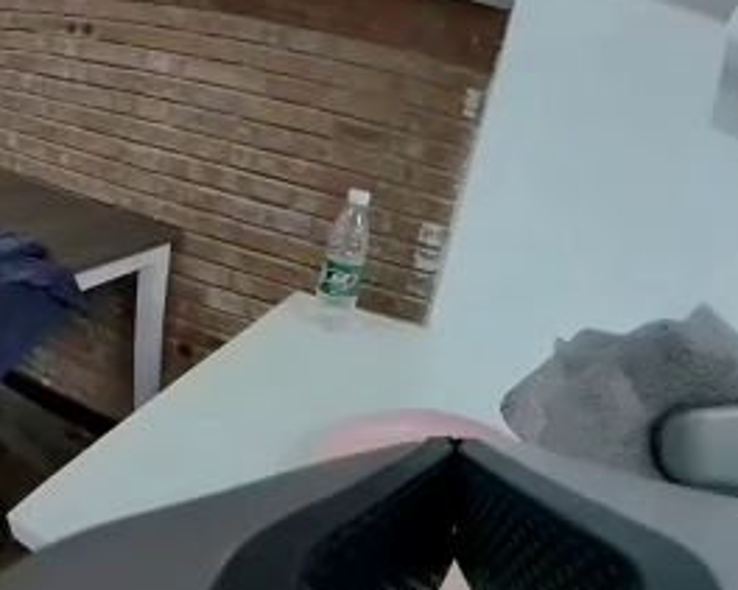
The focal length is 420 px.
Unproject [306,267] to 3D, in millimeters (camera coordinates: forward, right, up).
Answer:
(1011, -150, 65)

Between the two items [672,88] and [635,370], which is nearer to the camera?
[635,370]

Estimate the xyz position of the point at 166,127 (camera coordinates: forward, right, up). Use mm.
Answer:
(981, -517, 401)

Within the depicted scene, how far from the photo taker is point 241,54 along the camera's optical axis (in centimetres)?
89.7

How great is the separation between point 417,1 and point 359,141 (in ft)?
1.123

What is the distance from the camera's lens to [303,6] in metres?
0.839

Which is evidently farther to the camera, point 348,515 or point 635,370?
point 635,370

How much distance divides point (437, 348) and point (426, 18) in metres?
0.700

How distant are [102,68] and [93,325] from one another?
2.331 feet

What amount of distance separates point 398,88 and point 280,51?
0.290 m

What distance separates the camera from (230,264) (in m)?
1.045

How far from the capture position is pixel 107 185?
105.3 cm

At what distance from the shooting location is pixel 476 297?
75.6 cm

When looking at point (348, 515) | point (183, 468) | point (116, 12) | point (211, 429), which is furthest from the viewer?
point (116, 12)

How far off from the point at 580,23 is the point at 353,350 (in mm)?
676

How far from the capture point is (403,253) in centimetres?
96.0

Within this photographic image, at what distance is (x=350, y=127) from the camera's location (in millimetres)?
900

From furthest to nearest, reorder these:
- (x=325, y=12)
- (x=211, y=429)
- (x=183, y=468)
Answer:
(x=325, y=12), (x=211, y=429), (x=183, y=468)

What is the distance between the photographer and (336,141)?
0.915m

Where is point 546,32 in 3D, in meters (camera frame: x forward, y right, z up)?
(0.596, 0.295, 0.455)

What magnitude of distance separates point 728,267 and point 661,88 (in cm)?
52.9

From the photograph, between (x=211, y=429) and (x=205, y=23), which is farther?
(x=205, y=23)

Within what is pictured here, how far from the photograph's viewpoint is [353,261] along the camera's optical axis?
2.151 feet
